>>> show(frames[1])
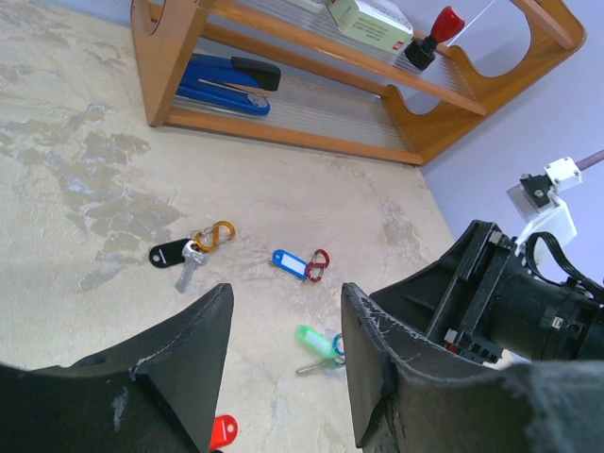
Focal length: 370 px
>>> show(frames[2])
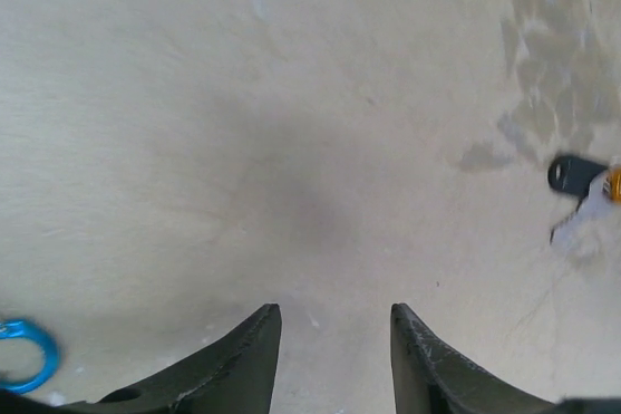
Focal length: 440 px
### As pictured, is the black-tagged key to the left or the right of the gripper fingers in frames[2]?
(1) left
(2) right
(2)

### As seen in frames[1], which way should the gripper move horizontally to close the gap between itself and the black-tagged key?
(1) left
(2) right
(1)

